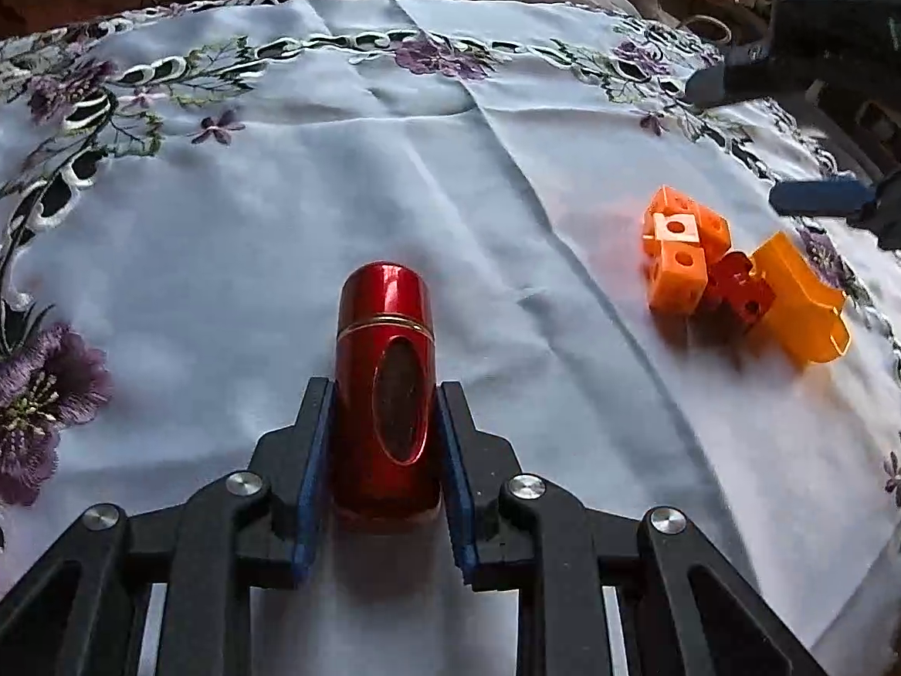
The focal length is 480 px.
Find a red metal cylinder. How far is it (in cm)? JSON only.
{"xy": [383, 460], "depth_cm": 10.0}
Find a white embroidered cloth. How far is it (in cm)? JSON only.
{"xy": [262, 150], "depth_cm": 20.0}
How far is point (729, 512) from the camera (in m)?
0.11
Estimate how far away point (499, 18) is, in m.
0.35
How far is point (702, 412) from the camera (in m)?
0.14
